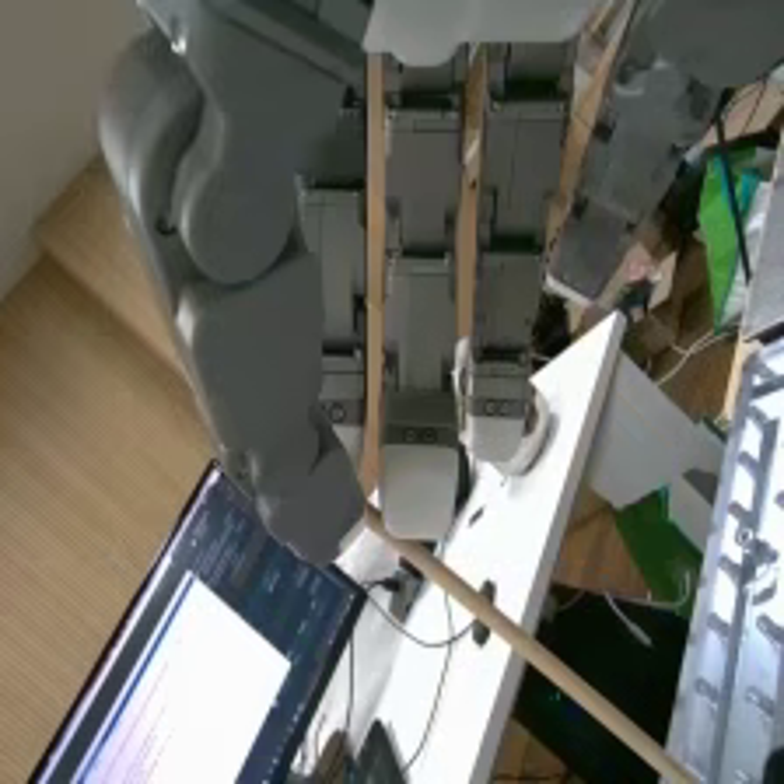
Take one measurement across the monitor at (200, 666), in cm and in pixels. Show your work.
True span ≈ 31.9 cm
Endpoints: (123, 622), (305, 727)
Span in the image = √((305 - 123)² + (727 - 622)²) = 210 px
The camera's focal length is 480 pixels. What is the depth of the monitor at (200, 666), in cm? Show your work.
Distance from the camera = focal length · true span / span in the image = 480 · 31.9 / 210 = 72.9 cm
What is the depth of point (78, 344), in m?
2.366
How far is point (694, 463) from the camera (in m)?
0.675
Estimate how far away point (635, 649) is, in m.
0.712
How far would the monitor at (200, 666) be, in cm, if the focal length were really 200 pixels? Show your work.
Distance from the camera = focal length · true span / span in the image = 200 · 31.9 / 210 = 30.4 cm
